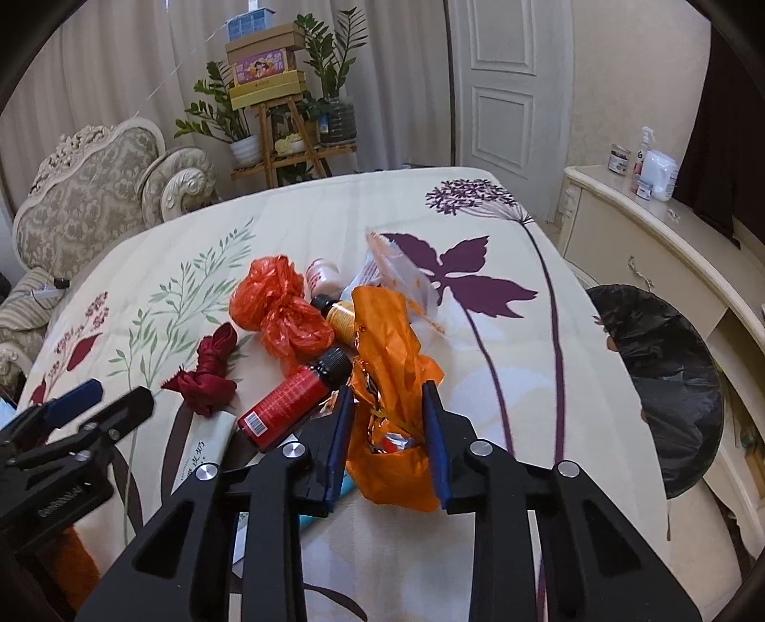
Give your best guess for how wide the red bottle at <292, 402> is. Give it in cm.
2.1 centimetres
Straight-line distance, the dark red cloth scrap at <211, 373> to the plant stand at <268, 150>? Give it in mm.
1220 millimetres
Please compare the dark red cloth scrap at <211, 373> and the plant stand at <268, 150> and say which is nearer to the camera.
the dark red cloth scrap
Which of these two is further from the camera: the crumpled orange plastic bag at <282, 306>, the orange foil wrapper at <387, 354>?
the crumpled orange plastic bag
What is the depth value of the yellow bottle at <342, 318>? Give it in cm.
17.6 centimetres
